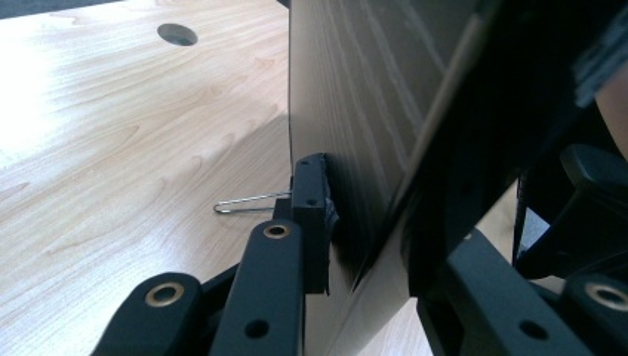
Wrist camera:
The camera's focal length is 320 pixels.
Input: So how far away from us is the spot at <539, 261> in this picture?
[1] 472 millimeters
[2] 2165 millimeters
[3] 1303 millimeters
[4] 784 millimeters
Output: 1
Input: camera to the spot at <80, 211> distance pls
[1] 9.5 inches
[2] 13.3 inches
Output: 1
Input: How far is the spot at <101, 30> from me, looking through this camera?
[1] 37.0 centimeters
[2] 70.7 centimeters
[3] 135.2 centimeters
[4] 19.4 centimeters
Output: 1
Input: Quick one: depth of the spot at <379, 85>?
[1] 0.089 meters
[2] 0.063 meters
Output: 2
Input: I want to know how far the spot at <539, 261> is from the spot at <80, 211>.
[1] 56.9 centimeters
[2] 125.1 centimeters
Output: 1
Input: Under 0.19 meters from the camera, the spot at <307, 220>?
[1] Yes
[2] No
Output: 1
